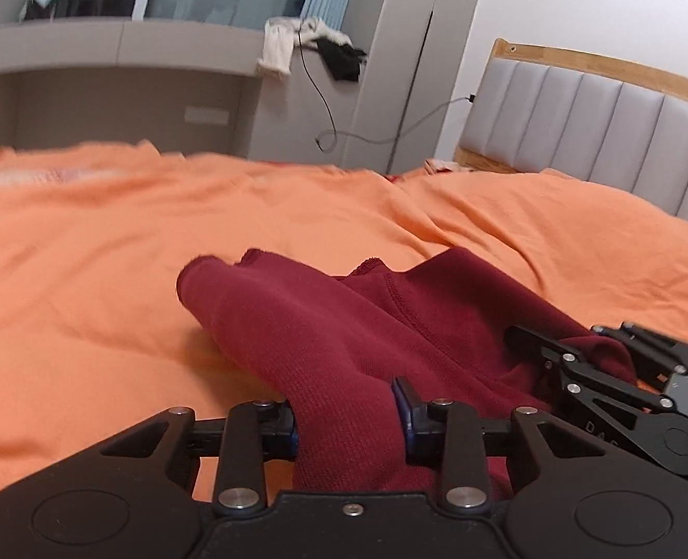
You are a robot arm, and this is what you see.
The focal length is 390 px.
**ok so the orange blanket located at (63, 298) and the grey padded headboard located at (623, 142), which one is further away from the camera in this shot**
the grey padded headboard

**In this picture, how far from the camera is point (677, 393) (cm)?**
around 14.6 cm

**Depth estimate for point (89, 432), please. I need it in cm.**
around 16.0 cm

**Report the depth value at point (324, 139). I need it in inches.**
around 70.3 in

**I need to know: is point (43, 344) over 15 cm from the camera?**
yes

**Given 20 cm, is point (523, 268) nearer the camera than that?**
no

